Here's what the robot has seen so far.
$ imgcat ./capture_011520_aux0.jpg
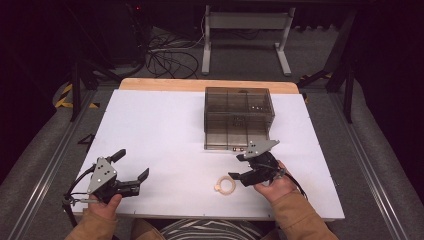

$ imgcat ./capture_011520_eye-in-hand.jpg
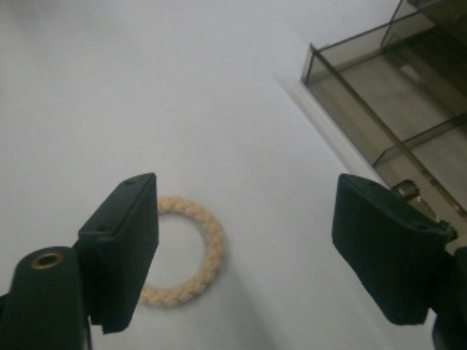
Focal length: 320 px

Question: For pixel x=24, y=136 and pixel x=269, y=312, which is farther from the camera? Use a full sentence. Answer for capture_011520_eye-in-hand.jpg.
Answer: Comparing pixel x=269, y=312 and pixel x=24, y=136, the more distant object is pixel x=24, y=136.

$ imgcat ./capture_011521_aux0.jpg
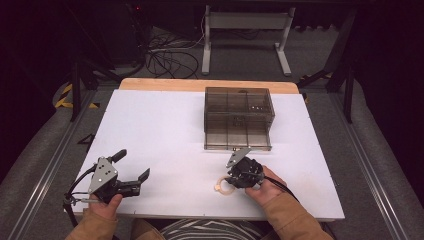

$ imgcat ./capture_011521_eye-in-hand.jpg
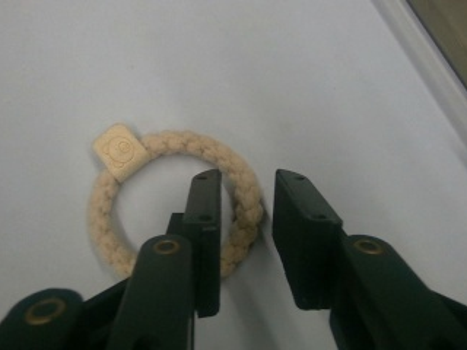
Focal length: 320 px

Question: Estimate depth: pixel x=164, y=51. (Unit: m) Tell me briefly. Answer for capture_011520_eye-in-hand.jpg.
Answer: Pixel x=164, y=51 sits 0.235 m from the camera.

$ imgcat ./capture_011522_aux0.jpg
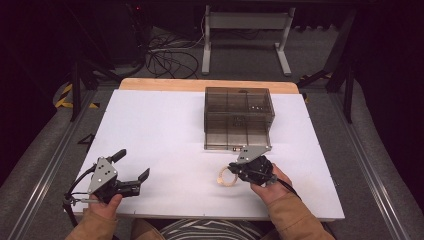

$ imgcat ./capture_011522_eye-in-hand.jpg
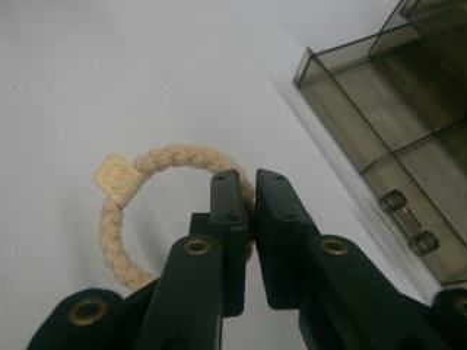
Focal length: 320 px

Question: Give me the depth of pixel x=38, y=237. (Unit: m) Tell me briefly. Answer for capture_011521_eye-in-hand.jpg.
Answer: In camera coordinates, pixel x=38, y=237 has a depth of 0.104 m.

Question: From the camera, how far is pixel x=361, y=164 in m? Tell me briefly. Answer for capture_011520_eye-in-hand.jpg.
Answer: The photo places pixel x=361, y=164 at a depth of 0.193 m.

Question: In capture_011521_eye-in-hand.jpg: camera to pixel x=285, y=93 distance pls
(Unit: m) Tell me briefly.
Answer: Pixel x=285, y=93 is at a depth of 0.128 m.

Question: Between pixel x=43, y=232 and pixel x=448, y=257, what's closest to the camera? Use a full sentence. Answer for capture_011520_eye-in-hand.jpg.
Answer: Checking pixel x=43, y=232 against pixel x=448, y=257, the one with less depth is pixel x=448, y=257.

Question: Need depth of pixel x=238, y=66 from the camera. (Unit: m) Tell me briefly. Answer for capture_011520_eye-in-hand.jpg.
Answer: Pixel x=238, y=66 sits 0.230 m from the camera.

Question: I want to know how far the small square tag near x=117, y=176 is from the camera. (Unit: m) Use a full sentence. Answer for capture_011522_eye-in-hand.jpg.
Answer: The small square tag near x=117, y=176 appears at a camera distance of 0.093 m.

